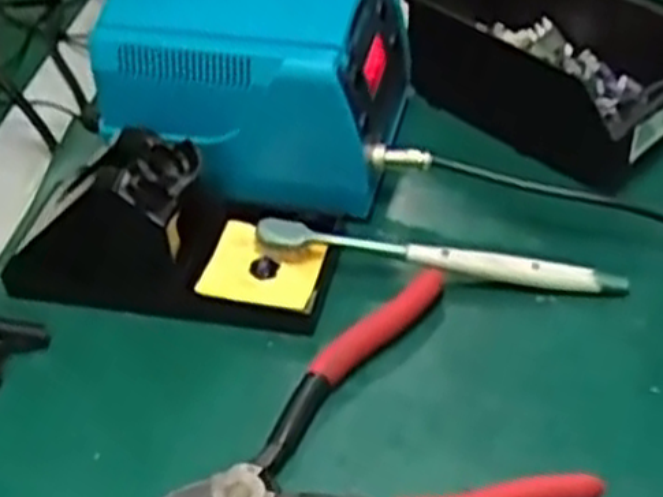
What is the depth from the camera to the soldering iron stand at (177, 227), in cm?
50.0
